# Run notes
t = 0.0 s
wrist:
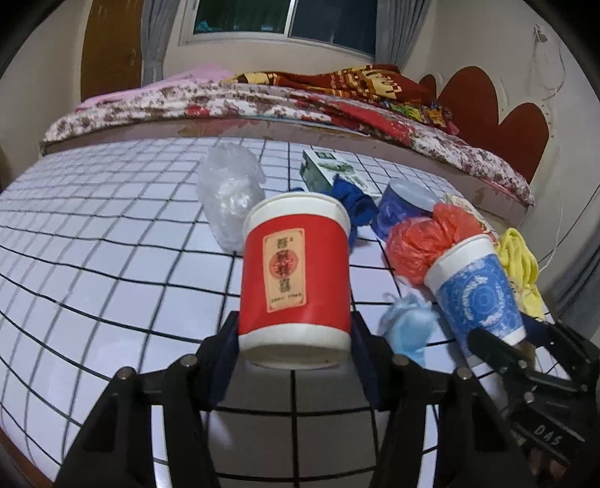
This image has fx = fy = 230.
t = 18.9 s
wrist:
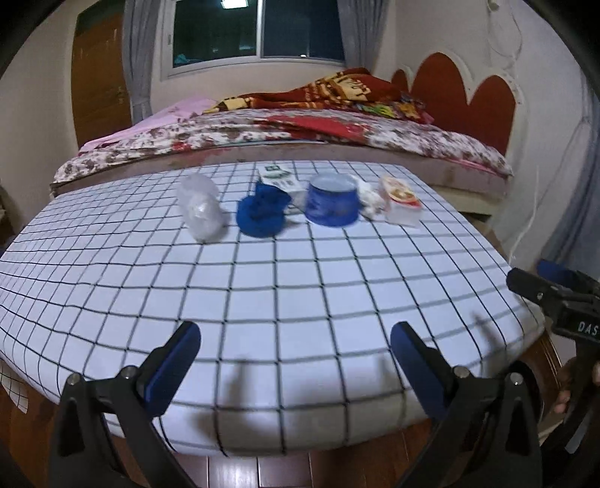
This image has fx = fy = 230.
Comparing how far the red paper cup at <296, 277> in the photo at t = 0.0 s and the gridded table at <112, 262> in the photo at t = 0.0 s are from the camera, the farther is the gridded table.
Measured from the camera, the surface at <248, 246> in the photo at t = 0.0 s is 119 millimetres away.
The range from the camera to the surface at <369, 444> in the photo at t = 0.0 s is 89 millimetres.
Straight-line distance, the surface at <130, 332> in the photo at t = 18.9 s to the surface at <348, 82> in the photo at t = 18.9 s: 1678 millimetres.
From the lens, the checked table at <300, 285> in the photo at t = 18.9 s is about 221 millimetres away.
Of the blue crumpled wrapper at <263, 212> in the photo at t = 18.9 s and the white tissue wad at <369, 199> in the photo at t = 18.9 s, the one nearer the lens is the blue crumpled wrapper.
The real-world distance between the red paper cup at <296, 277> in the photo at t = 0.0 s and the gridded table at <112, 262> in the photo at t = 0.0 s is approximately 160 millimetres.
